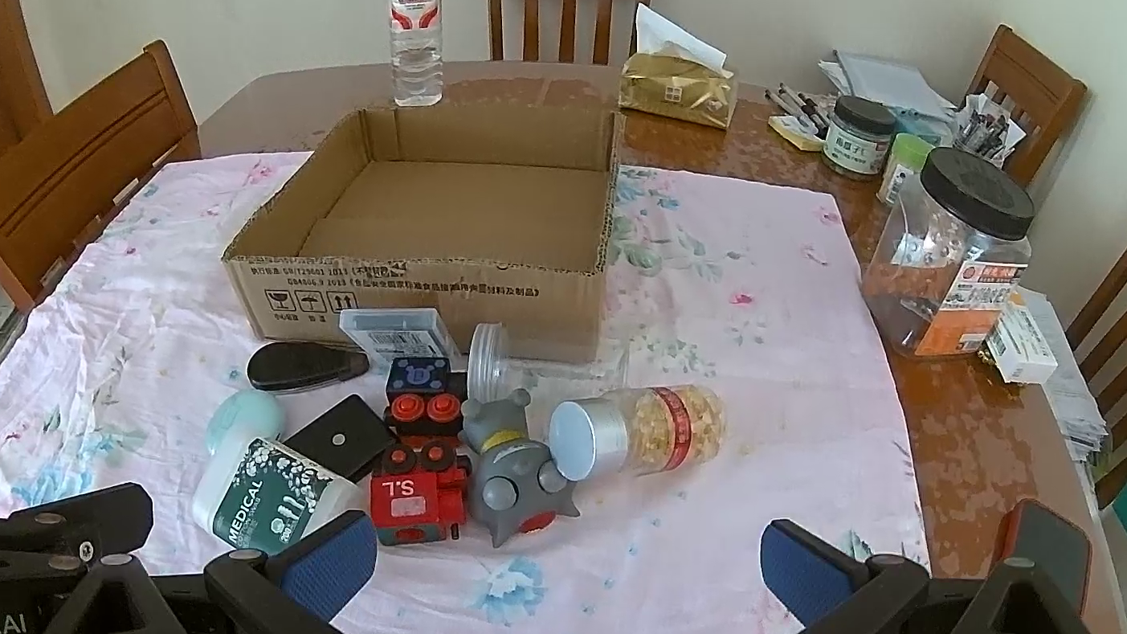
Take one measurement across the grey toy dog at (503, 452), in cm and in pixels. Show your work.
Physical span ≈ 7.1 cm
Endpoints: (485, 403), (533, 529)
Span in pixels = √((533 - 485)² + (529 - 403)²) = 135 px
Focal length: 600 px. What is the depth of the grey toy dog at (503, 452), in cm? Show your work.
Depth = focal length · physical span / span in pixels = 600 · 7.1 / 135 = 31.6 cm
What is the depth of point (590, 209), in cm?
49.0
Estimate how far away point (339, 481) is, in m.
0.276
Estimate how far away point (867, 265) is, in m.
0.482
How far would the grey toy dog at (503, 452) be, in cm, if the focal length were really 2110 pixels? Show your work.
Depth = focal length · physical span / span in pixels = 2110 · 7.1 / 135 = 111.0 cm
